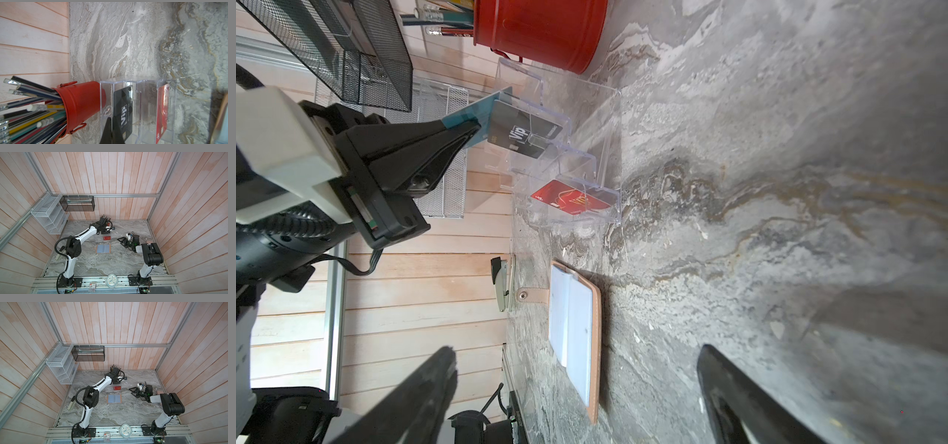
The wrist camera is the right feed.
Lining up the fingers on the rack @ 611,126 means moving them three centimetres right and six centimetres up.
The TCP reaches the black card @ 524,134 after a tool-frame translation of four centimetres left, five centimetres up and seventeen centimetres forward.
With respect to the gripper tips, the lateral displacement of the teal card @ 483,111 is seven centimetres left.
For the fingertips to be even with the teal card @ 483,111, the arm must advance fourteen centimetres.
The forward offset of the rack @ 611,126 from the gripper's fingertips along the approach axis is seventeen centimetres.
